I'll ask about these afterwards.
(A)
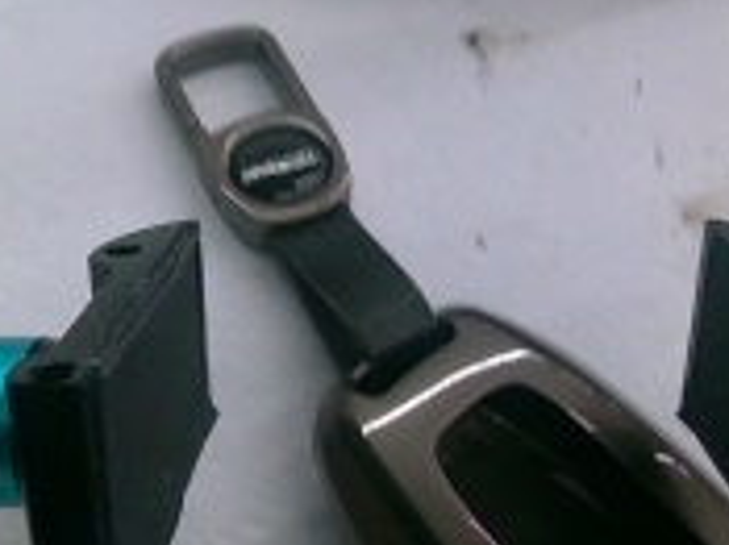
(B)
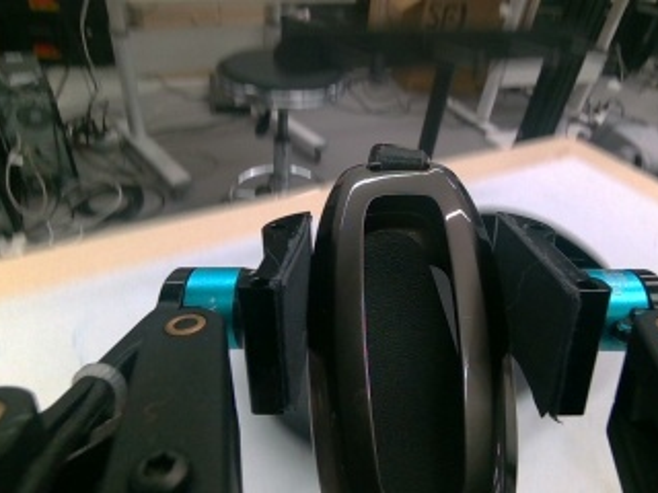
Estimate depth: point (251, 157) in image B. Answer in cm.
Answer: approx. 180.2cm
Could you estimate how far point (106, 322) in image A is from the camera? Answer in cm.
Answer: approx. 7.9cm
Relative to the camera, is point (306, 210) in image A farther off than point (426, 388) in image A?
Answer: yes
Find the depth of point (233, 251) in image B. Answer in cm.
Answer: approx. 38.0cm
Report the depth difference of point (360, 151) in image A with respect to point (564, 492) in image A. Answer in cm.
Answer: approx. 3.9cm
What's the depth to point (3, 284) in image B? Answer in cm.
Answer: approx. 33.3cm
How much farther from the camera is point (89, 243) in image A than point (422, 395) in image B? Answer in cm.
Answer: 4.7cm
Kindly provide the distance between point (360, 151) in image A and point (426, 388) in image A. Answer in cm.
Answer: approx. 5.3cm
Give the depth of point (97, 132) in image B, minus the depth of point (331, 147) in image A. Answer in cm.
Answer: 166.0cm
